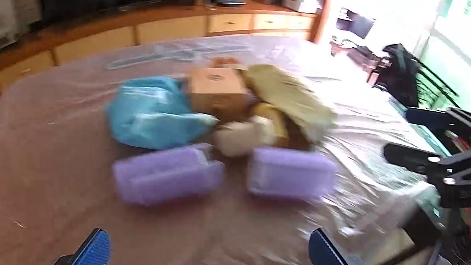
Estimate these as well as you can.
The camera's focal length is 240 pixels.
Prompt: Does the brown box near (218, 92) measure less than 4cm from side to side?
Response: No

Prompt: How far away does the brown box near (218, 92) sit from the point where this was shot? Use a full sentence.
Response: Along the camera's viewing axis, the brown box near (218, 92) is 22.3cm out.

